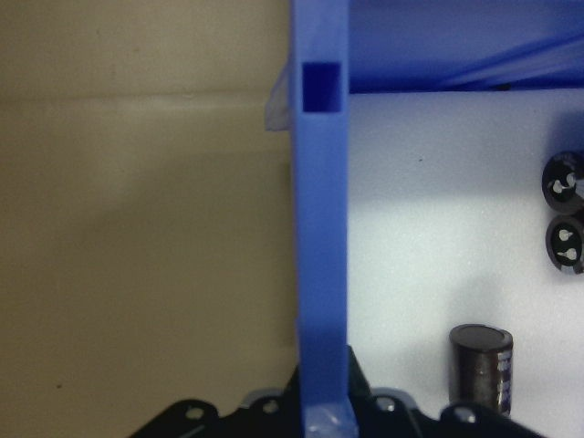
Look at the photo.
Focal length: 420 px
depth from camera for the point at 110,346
291 millimetres

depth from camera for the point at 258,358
298 millimetres

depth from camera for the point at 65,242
281 millimetres

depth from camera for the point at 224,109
278 millimetres

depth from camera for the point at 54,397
293 millimetres

